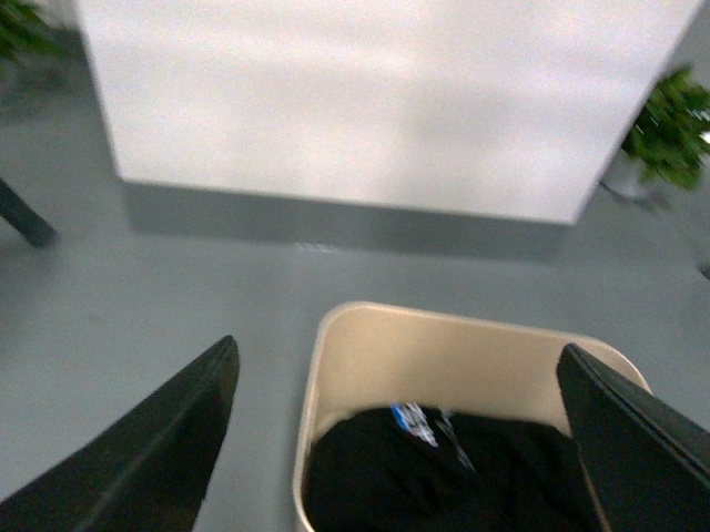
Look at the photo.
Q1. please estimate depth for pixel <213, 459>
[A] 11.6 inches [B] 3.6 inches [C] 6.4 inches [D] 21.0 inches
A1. [B] 3.6 inches

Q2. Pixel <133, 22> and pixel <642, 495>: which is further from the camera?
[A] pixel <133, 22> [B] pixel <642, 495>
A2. [A] pixel <133, 22>

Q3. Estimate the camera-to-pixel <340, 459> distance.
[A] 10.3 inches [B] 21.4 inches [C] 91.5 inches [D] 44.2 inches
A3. [B] 21.4 inches

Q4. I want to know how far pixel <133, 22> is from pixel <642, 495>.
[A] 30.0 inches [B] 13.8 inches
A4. [A] 30.0 inches

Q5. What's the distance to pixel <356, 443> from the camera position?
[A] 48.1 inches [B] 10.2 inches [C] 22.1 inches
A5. [C] 22.1 inches

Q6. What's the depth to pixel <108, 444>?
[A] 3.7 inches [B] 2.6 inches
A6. [B] 2.6 inches

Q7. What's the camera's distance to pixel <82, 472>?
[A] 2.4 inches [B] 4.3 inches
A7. [A] 2.4 inches

